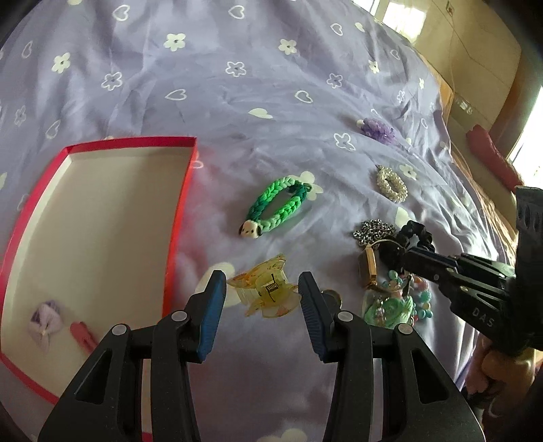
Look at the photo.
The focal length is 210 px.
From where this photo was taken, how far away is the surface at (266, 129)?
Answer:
27.5 centimeters
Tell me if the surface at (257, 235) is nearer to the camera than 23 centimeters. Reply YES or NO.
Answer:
YES
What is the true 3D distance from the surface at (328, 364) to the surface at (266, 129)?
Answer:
28.4 centimeters
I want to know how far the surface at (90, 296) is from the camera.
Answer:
12.5 centimeters
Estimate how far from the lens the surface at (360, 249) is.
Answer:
20.0 centimeters
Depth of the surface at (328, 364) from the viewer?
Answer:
12.6 centimeters
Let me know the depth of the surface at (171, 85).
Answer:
28.5 centimeters
